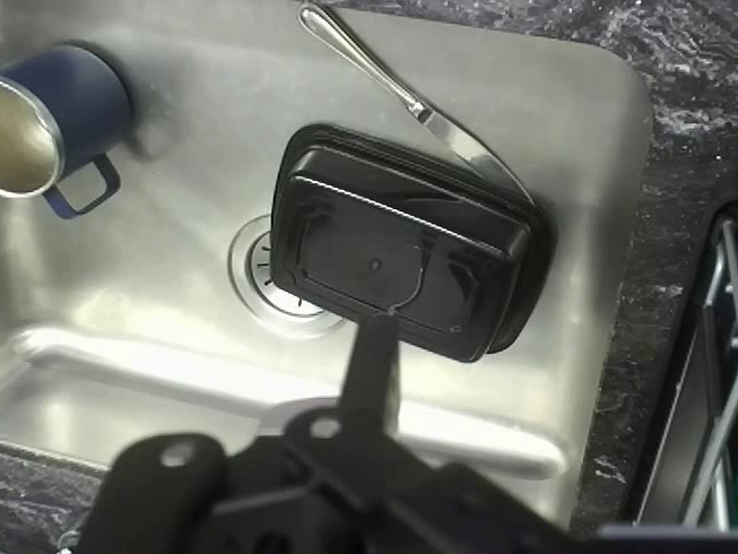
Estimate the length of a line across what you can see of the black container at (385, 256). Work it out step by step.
Real size: about 21.9 cm
Edge pixels: (275, 191), (537, 294)
Size in pixels = sqrt((537 - 275)^2 + (294 - 191)^2) = 282 px
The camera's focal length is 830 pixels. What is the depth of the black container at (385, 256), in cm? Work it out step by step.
Depth = focal length * real size / size in pixels = 830 * 21.9 / 282 = 64.5 cm
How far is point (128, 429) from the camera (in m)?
0.73
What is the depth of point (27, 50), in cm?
65.3
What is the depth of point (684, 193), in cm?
44.4
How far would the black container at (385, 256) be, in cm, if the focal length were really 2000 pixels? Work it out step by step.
Depth = focal length * real size / size in pixels = 2000 * 21.9 / 282 = 155.3 cm
